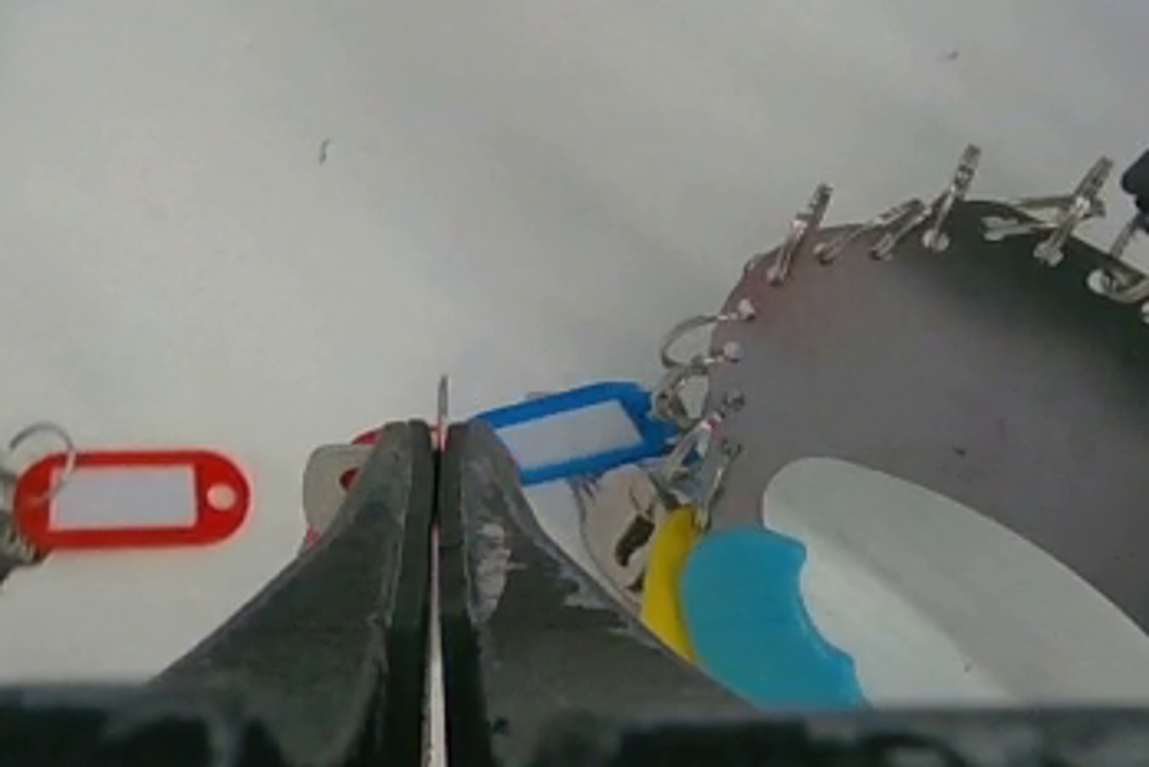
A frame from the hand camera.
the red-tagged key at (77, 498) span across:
2.1 cm
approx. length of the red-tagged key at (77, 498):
4.8 cm
